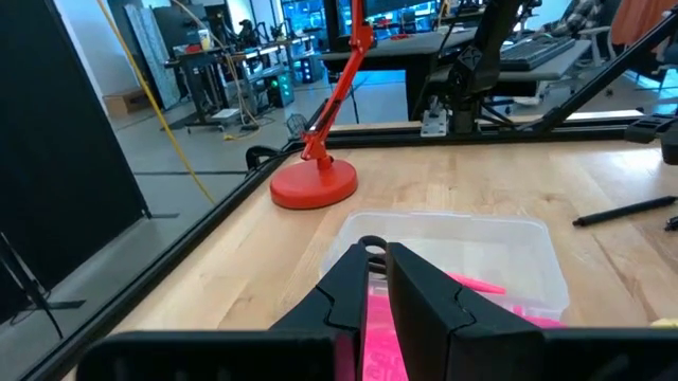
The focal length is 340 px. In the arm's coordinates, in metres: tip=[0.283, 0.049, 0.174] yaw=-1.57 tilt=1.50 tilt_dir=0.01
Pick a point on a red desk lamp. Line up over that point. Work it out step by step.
Red desk lamp: pixel (311, 184)
Where the gripper would land: below the image
Error right in the image ~ -0.077 m
Error up in the image ~ 0.420 m
Image right, in the arm's axes = (cos(yaw), sin(yaw)) = (cos(-1.57), sin(-1.57)) = (0.001, -1.000)
Image up, in the arm's axes = (-sin(yaw), cos(yaw)) = (1.000, 0.001)
Move = error right * image right + error up * image up = -0.077 * (0.001, -1.000) + 0.420 * (1.000, 0.001) = (0.420, 0.077) m
Target = tip + move = (0.283, 0.049) + (0.420, 0.077) = (0.703, 0.126) m
Distance to move = sqrt(0.420**2 + 0.077**2) = 0.427 m
Lined up to begin with (within 0.02 m)? 0.427 >= 0.02, so no
